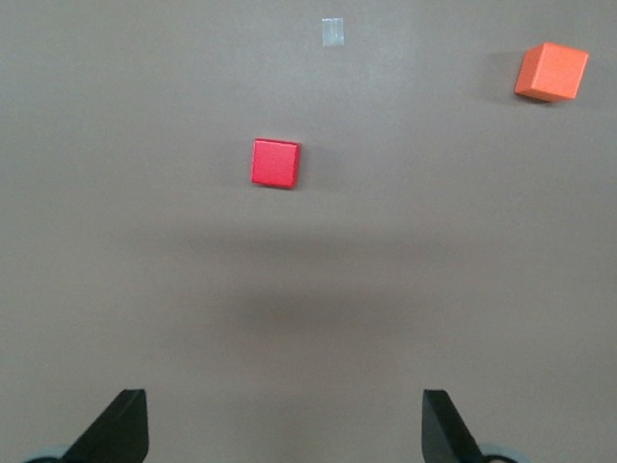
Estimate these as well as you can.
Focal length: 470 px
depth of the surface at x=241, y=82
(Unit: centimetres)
54.2 cm
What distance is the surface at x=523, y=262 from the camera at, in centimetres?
57.4 cm
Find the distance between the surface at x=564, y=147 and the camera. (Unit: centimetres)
54.2 cm
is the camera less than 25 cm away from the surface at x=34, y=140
no
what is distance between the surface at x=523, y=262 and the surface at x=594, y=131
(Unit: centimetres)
17.5 cm
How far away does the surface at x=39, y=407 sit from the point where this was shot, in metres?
0.647 m
